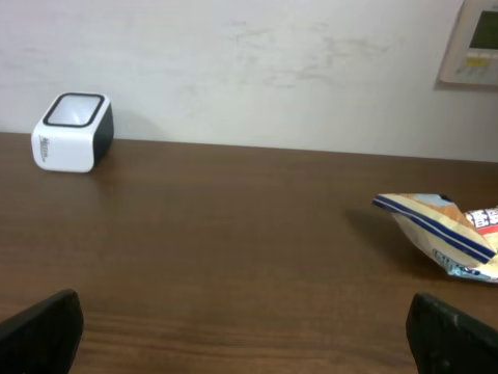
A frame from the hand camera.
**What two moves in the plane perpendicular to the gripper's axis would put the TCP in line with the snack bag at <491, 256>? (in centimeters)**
Shift 20.7 cm to the right and 9.8 cm down.

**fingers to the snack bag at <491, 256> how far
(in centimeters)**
I'd put it at 28.0 cm.

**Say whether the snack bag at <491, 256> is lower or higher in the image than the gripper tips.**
In the image, the snack bag at <491, 256> appears higher than the gripper tips.

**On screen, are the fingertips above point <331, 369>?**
Yes.

